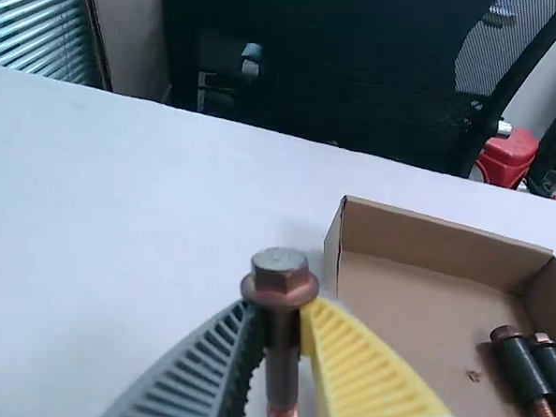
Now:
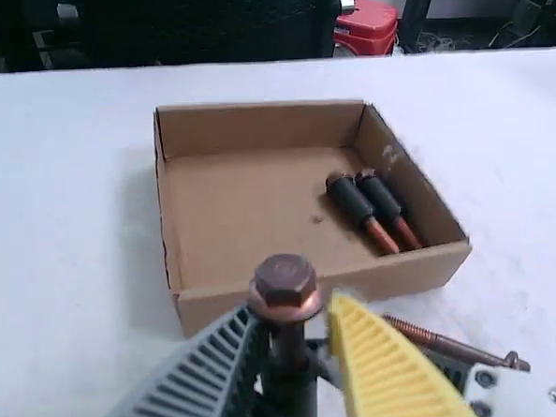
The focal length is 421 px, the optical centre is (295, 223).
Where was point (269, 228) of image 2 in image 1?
[418, 364]
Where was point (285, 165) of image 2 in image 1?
[441, 294]
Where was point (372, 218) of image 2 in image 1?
[544, 400]
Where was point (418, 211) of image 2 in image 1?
out of view
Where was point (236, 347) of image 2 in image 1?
on the gripper
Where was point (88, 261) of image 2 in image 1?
hidden
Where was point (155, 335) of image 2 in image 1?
out of view
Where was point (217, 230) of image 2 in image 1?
hidden
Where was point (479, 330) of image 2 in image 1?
out of view
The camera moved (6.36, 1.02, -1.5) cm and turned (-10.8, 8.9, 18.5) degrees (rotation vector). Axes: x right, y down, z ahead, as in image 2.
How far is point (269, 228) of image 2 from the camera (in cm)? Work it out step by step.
Match in image 1: (418, 364)
Lens distortion: small
Corrected for the turn = (418, 364) rotated by (10.8, -8.9, -18.5) degrees = (370, 245)
Parallax in x = 370 − 269 = 101 px
Pixels from centre = 370 − 295 = 75 px
Depth = (focal length × move right − pixels from centre × move ahead) / parallax = (421 × 6.36 − 75 × (-1.5)) / 101 = (2677.56 − (-112.5)) / 101 = 2790.06 / 101 = 27.6 cm
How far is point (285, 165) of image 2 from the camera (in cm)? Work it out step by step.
Match in image 1: (441, 294)
Lens distortion: small
Corrected for the turn = (441, 294) rotated by (10.8, -8.9, -18.5) degrees = (373, 177)
Parallax in x = 373 − 285 = 88 px
Pixels from centre = 373 − 295 = 78 px
Depth = (focal length × move right − pixels from centre × move ahead) / parallax = (421 × 6.36 − 78 × (-1.5)) / 88 = (2677.56 − (-117)) / 88 = 2794.56 / 88 = 31.8 cm
